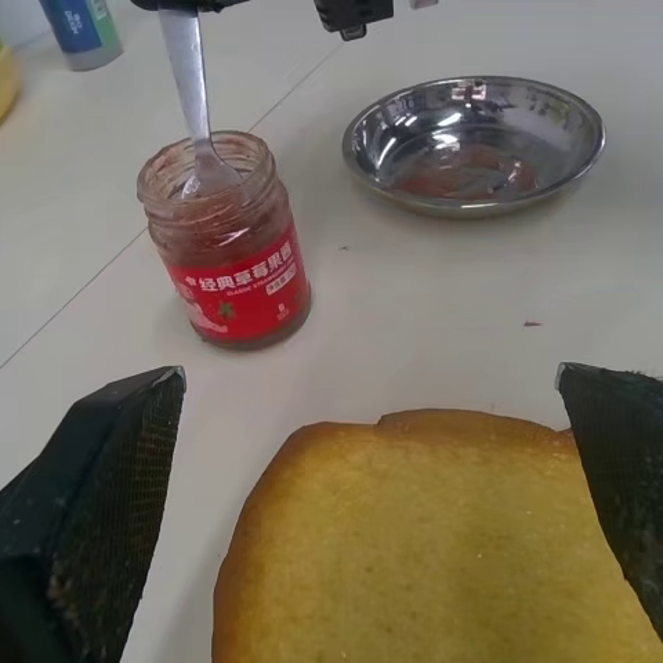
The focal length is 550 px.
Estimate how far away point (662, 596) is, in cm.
7.2
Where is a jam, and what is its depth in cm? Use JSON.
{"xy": [225, 241], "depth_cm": 20.8}
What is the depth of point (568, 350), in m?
0.227
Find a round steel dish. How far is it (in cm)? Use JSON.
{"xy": [477, 142], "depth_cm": 33.0}
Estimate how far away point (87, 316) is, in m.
0.291
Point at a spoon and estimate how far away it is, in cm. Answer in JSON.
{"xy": [191, 97], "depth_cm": 20.0}
